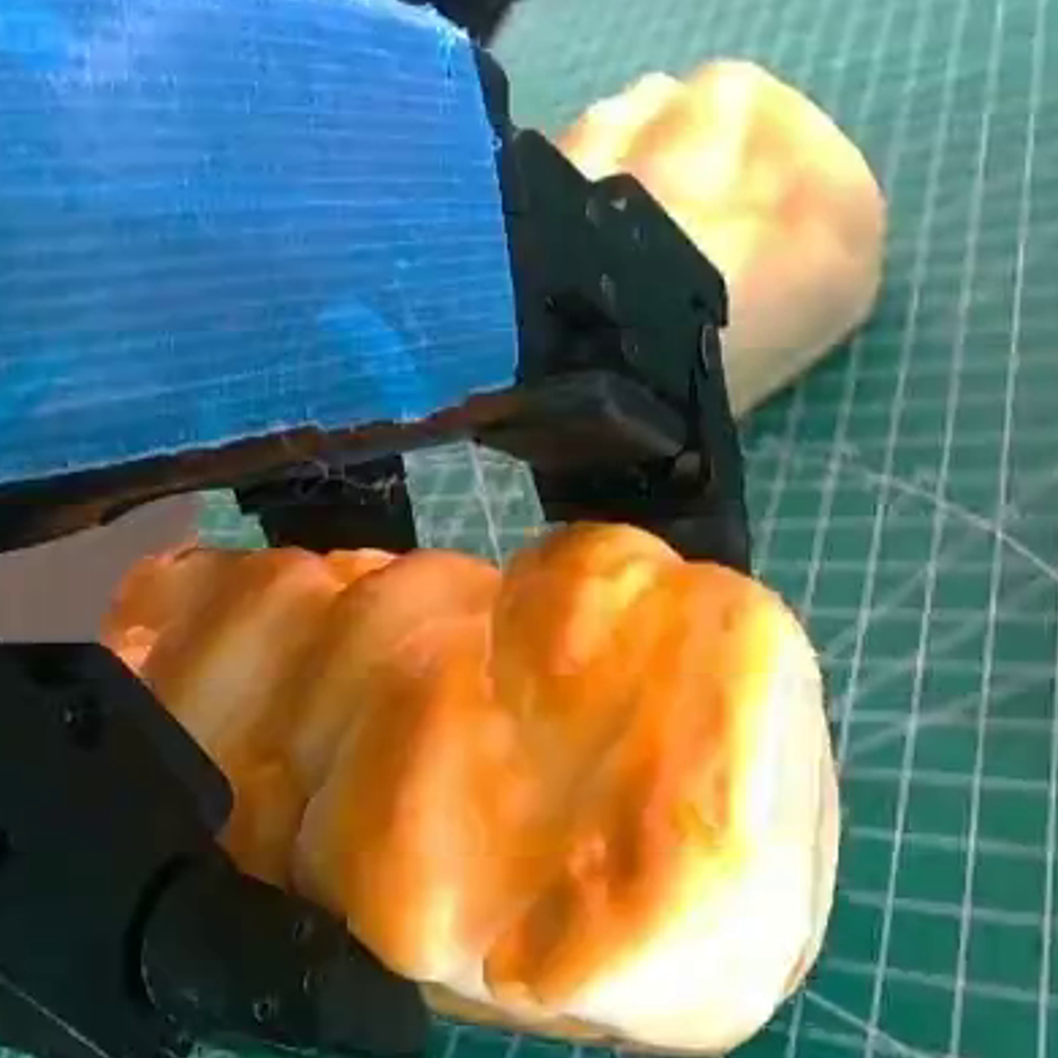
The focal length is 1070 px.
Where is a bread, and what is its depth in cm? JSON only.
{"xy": [752, 169], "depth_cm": 19.6}
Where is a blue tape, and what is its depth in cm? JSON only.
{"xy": [161, 196], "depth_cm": 6.1}
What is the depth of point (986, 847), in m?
0.14
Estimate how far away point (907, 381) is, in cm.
20.4
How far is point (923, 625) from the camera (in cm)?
17.0
